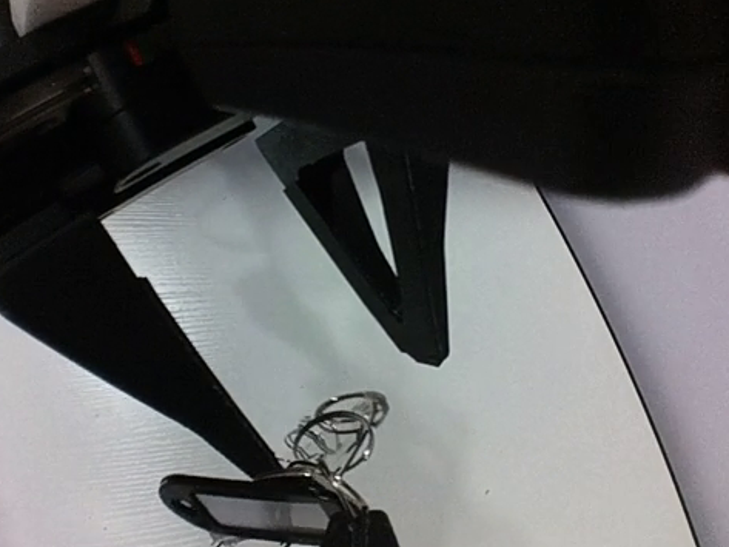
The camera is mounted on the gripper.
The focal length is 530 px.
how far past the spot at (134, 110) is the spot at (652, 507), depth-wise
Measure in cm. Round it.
About 43 cm.

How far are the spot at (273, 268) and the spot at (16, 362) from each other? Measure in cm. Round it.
About 22 cm.

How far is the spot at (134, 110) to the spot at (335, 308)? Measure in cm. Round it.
About 39 cm.

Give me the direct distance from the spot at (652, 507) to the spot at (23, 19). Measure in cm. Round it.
About 66 cm.

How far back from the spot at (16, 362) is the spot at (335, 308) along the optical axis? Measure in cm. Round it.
About 15 cm.

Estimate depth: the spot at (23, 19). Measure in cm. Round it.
About 7 cm.

